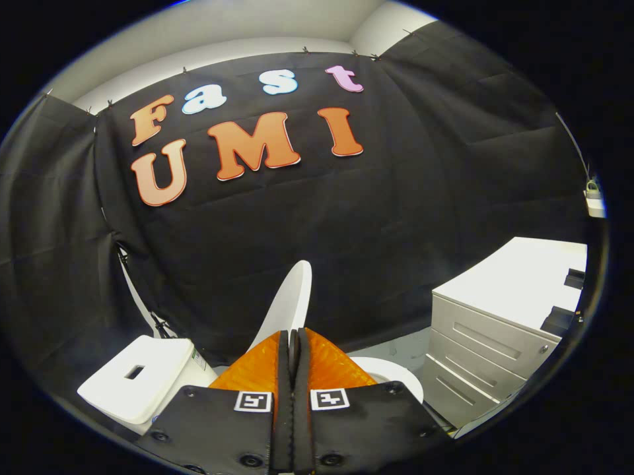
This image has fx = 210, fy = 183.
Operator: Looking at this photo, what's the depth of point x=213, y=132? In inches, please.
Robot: 30.9in
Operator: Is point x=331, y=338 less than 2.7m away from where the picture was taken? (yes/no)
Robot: Yes
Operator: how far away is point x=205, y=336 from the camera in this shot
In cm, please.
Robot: 99.2cm
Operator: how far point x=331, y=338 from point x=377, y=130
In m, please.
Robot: 1.294m
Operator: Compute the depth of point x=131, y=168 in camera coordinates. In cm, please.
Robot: 74.2cm
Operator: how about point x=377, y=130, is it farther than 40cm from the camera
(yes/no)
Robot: Yes
